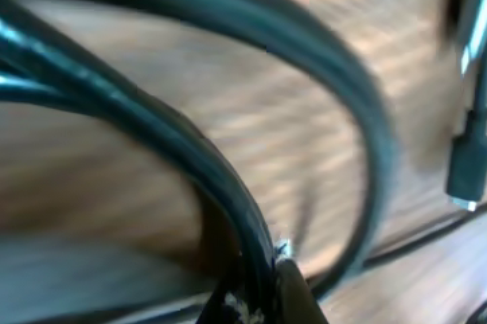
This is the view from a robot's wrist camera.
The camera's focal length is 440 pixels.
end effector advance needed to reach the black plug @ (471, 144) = 5 cm
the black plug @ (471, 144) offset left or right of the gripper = Right by 6 cm
